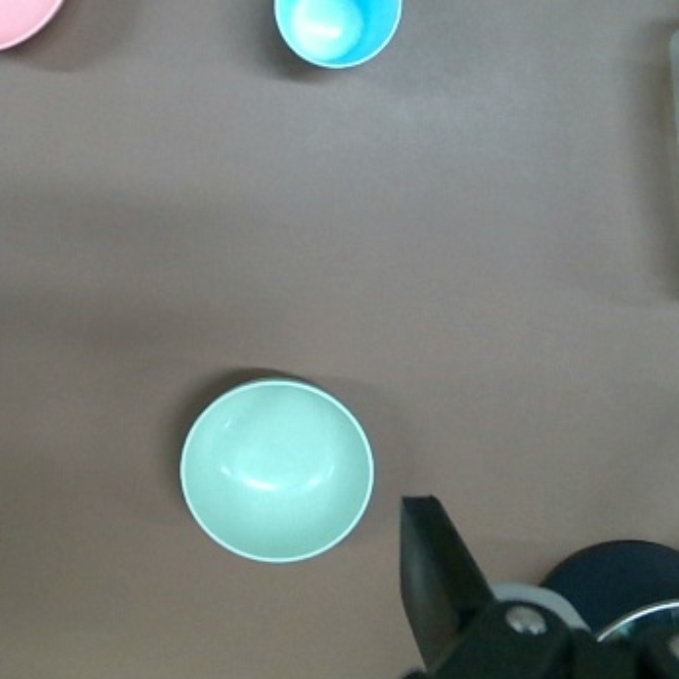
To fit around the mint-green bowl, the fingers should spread 14 cm.
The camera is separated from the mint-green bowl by 58 cm.
